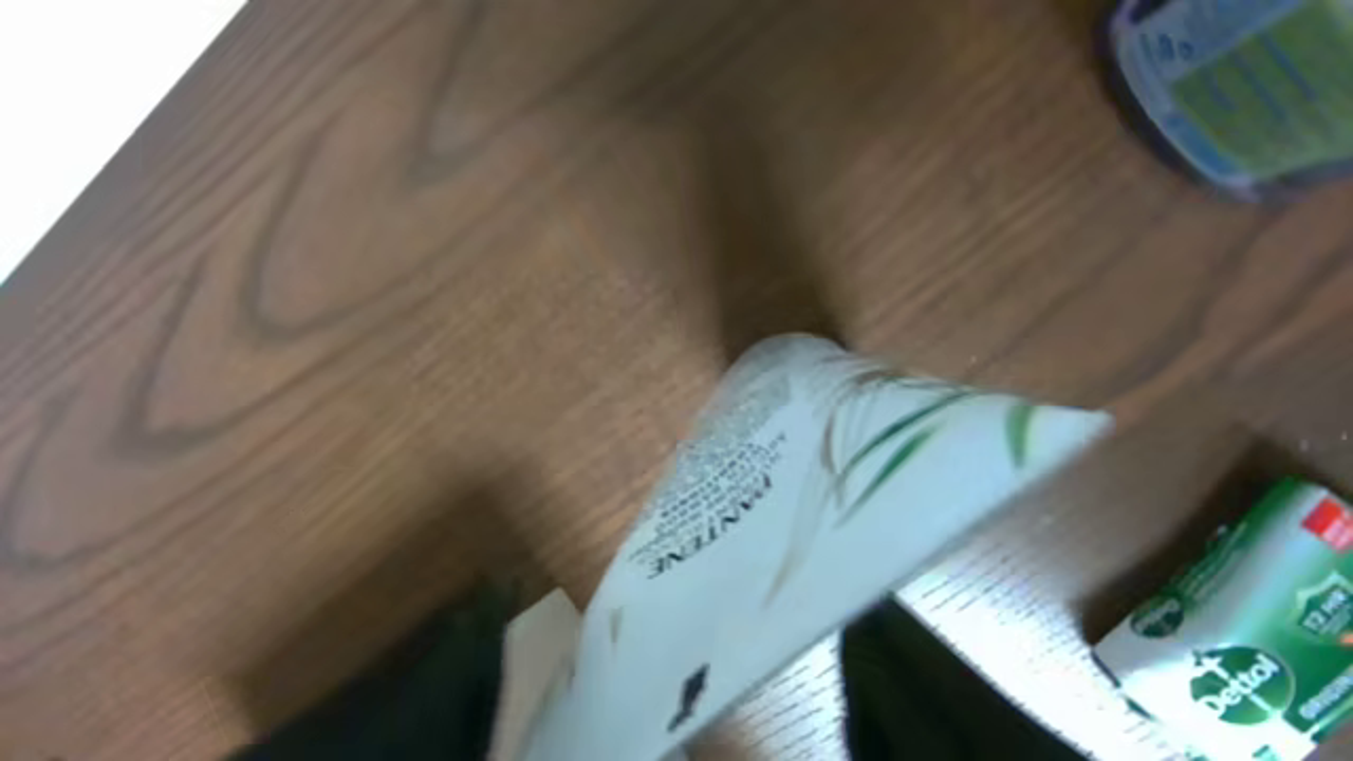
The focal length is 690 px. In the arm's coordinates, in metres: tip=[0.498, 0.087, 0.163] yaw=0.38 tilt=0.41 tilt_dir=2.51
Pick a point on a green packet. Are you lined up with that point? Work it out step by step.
Green packet: at (1229, 656)
Where the gripper would land: (774, 434)
Offset right in the picture ≈ 0.140 m
Offset up in the picture ≈ -0.057 m
Picture right, in the arm's axes = (cos(yaw), sin(yaw)) = (cos(0.38), sin(0.38)) = (0.929, 0.371)
Picture up, in the arm's axes = (-sin(yaw), cos(yaw)) = (-0.371, 0.929)
Move = offset right × picture right + offset up × picture up = 0.140 × (0.929, 0.371) + (-0.057) × (-0.371, 0.929) = (0.151, -0.001) m
Target = tip + move = (0.498, 0.087) + (0.151, -0.001) = (0.649, 0.086) m
Distance to move = √(0.151² + (-0.001)²) = 0.151 m
Lined up (within 0.02 m)? 0.151 ≥ 0.02, so no
